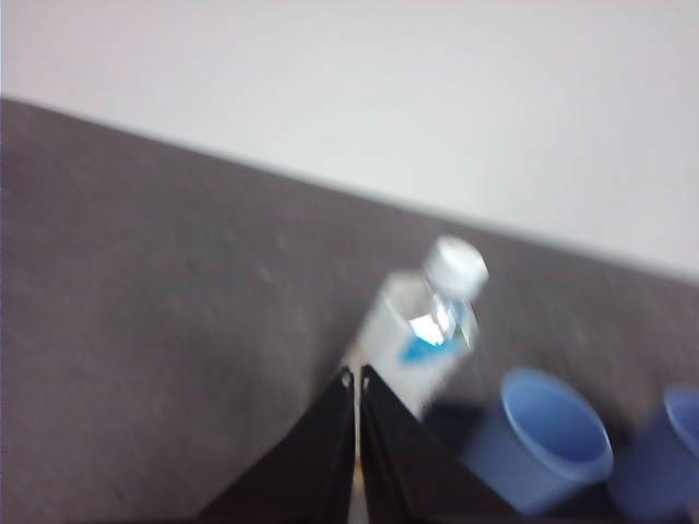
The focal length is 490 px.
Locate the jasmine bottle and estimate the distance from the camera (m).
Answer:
(424, 338), 0.276 m

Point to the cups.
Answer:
[544,441]

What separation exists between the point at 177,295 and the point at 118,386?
0.370 ft

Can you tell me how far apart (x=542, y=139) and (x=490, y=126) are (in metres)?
0.085

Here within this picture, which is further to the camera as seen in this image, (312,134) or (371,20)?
(312,134)

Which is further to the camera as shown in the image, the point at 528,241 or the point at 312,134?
the point at 528,241

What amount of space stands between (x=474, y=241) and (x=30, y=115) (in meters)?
0.628

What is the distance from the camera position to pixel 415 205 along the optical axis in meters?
0.789

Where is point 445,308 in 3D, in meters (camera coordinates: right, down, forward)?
(0.049, 0.025, 0.277)

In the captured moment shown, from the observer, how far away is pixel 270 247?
580mm

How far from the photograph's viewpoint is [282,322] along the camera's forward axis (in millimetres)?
490

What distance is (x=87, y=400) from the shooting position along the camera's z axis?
14.21 inches

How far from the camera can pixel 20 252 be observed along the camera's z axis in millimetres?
445

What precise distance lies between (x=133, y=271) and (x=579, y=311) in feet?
1.899

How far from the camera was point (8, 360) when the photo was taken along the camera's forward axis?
36.3cm

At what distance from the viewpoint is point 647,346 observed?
69.2 centimetres

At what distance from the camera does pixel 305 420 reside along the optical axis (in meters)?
0.094

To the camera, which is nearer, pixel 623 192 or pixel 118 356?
pixel 118 356

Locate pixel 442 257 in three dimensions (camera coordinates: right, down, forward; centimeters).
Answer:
(4.7, -0.3, 27.2)
